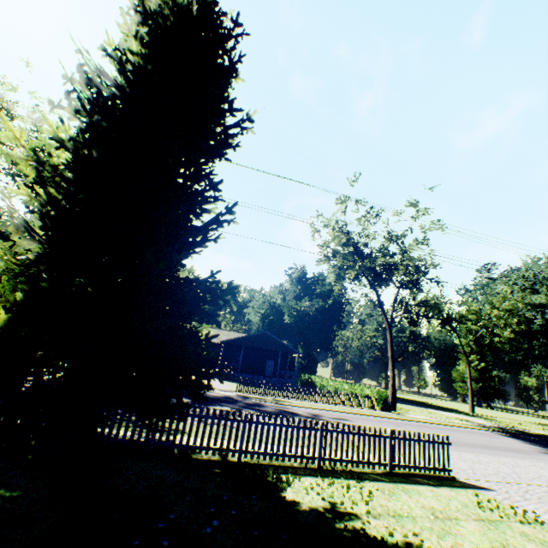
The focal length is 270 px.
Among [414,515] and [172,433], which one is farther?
[172,433]

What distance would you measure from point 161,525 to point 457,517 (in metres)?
6.76

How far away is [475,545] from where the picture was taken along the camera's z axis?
17.8 feet

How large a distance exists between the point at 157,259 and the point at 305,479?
7.25 m

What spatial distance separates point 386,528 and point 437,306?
1276 inches

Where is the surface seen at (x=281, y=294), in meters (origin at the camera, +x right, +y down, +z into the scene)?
(1.65, 4.77, 62.28)

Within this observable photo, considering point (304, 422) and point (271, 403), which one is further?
point (271, 403)

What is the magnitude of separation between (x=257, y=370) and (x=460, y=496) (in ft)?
110

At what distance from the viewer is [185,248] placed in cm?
788

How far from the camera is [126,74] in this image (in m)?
7.99

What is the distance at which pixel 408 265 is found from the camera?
91.6ft

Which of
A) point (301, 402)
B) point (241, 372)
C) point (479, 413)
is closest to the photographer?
point (301, 402)

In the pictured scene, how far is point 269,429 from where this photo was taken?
8.48 meters

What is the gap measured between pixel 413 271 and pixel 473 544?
2255 centimetres

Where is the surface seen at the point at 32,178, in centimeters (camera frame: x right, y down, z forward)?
(-581, -229, 659)

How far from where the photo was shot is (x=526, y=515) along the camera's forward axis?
7.24 metres

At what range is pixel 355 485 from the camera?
7.40 m

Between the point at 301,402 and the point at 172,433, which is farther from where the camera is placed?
the point at 301,402

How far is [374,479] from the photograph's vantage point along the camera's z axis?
8219mm

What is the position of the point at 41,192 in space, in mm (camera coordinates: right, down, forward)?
(-5717, -2011, 6738)

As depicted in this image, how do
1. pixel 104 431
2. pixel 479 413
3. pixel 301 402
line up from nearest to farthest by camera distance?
pixel 104 431
pixel 301 402
pixel 479 413

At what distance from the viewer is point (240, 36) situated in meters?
9.61

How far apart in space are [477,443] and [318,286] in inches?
1479
